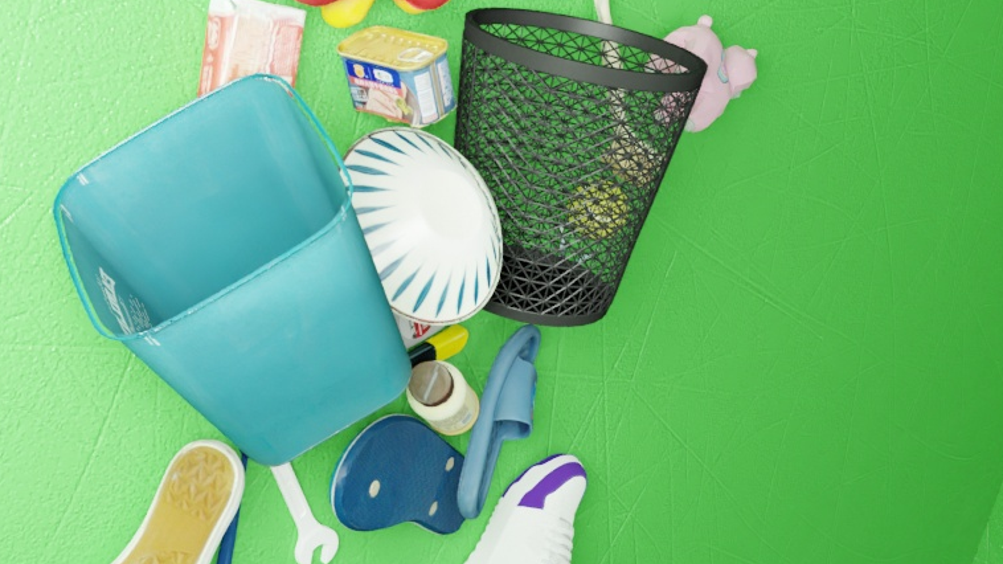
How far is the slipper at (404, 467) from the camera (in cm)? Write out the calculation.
Edges: (332, 477), (460, 477)
True size across the line of sight ≈ 12.8 cm
Size in the image = 460 - 332 = 128 px
Focal length ≈ 1210 px
Depth = focal length * true size / size in the image = 1210 * 12.8 / 128 = 121.0 cm
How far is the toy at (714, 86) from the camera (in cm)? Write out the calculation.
Edges: (756, 53), (685, 126)
True size across the line of sight ≈ 11.3 cm
Size in the image = sqrt((756 - 685)^2 + (126 - 53)^2) = 102 px
Depth = focal length * true size / size in the image = 1210 * 11.3 / 102 = 134.0 cm
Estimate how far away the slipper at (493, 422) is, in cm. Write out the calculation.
Edges: (532, 325), (475, 518)
True size across the line of sight ≈ 21.1 cm
Size in the image = sqrt((532 - 475)^2 + (518 - 325)^2) = 201 px
Depth = focal length * true size / size in the image = 1210 * 21.1 / 201 = 127.0 cm
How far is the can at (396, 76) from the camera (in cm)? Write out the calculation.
Edges: (346, 76), (451, 77)
True size across the line of sight ≈ 8.8 cm
Size in the image = sqrt((451 - 346)^2 + (77 - 76)^2) = 105 px
Depth = focal length * true size / size in the image = 1210 * 8.8 / 105 = 101.4 cm
